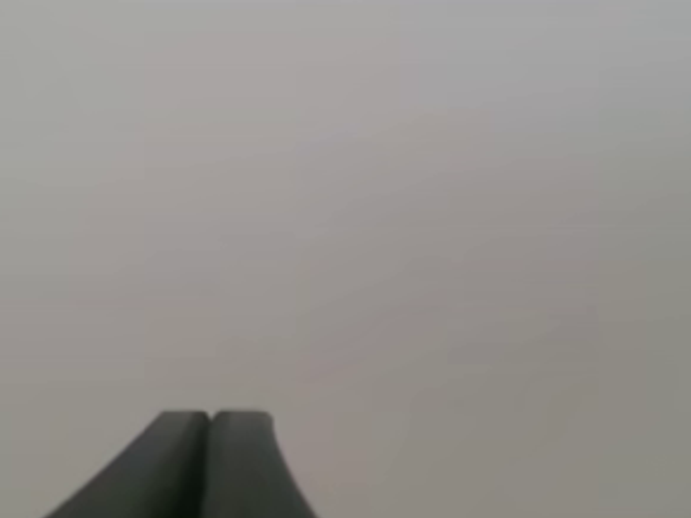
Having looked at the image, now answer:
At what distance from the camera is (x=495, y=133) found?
0.42 m

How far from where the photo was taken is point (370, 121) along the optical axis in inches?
15.99

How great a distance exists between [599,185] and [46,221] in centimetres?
25.3

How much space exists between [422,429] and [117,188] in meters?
0.19

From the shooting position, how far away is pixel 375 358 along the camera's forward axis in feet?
1.46

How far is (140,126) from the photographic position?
393mm

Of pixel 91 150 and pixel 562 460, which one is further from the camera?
pixel 562 460

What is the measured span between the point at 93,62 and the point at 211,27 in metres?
0.05

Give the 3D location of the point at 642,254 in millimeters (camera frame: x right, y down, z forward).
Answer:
(142, -3, 447)

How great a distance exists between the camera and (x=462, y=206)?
1.398 feet

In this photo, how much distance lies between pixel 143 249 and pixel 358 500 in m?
0.17

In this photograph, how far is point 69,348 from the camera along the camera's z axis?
423 mm

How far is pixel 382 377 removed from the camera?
0.45m

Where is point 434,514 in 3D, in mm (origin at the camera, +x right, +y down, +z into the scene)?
(45, 130, 478)

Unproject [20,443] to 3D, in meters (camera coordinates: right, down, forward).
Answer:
(-0.155, 0.088, 0.435)

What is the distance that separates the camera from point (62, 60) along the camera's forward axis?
379 mm

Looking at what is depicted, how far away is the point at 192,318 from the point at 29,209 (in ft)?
0.29

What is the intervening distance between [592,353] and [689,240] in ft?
0.24

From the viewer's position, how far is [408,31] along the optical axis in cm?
39.5
